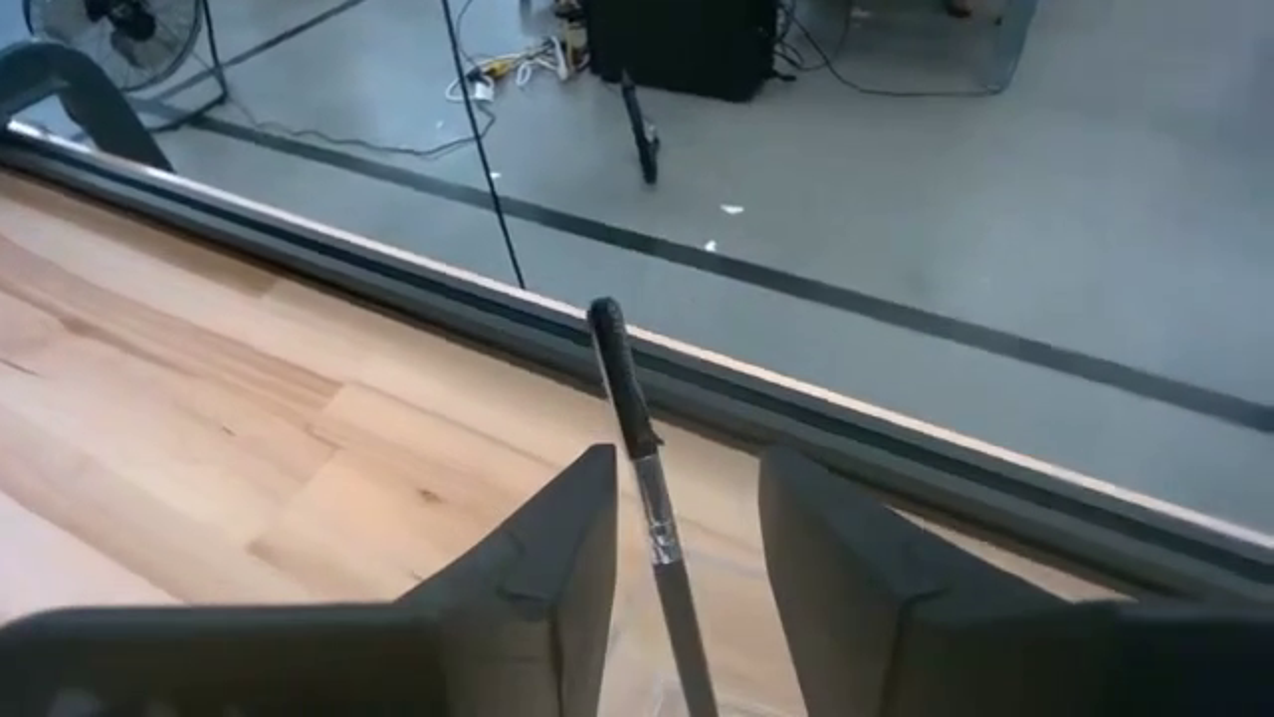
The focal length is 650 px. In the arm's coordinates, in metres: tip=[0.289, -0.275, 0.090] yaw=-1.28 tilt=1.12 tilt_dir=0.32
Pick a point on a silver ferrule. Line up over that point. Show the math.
Silver ferrule: pixel (661, 524)
Where the gripper would land: (692, 520)
Error right in the image ≈ -0.006 m
Error up in the image ≈ -0.001 m
Image right, in the arm's axes = (cos(yaw), sin(yaw)) = (cos(-1.28), sin(-1.28)) = (0.287, -0.958)
Image up, in the arm's axes = (-sin(yaw), cos(yaw)) = (0.958, 0.287)
Move = error right × image right + error up × image up = -0.006 × (0.287, -0.958) + (-0.001) × (0.958, 0.287) = (-0.003, 0.005) m
Target = tip + move = (0.289, -0.275) + (-0.003, 0.005) = (0.286, -0.270) m
Distance to move = √((-0.003)² + 0.005²) = 0.006 m
Lined up before moving (within 0.02 m)? 0.006 < 0.02, so yes
